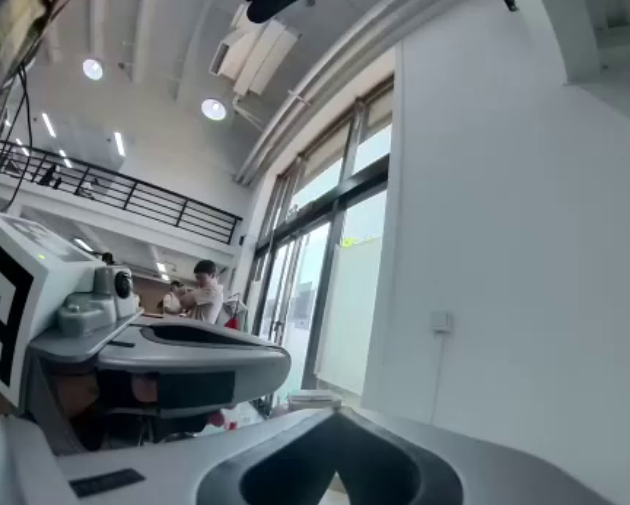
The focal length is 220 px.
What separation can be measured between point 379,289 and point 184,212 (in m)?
5.036

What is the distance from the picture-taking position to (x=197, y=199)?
4.948 m

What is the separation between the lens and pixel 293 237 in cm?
321.6

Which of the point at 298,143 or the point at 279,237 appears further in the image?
the point at 298,143

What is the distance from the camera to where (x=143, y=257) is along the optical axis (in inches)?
195.85

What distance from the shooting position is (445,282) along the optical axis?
0.839 meters

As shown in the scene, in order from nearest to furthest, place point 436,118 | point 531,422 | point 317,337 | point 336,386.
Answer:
point 531,422
point 436,118
point 336,386
point 317,337

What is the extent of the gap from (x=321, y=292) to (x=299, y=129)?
3477mm

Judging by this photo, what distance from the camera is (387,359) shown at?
913mm

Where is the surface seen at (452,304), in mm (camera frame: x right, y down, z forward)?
(561, 196, 773)

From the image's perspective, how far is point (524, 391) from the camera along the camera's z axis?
419 mm

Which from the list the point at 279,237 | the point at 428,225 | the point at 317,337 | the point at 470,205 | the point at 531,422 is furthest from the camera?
the point at 279,237

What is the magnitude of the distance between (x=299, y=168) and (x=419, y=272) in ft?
12.769

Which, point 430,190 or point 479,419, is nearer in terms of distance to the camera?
point 479,419

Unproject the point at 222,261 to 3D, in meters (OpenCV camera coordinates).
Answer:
(-2.121, 0.173, 4.945)

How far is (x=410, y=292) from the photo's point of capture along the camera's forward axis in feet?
3.171

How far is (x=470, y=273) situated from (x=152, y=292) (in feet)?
21.345

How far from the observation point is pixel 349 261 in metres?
2.013

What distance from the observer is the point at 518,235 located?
0.649 meters

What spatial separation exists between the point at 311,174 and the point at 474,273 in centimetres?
353.9

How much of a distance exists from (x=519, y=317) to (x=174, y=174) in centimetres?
615.3

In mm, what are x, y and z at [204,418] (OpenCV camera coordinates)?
(-72, 98, 106)

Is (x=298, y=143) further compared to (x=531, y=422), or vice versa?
(x=298, y=143)
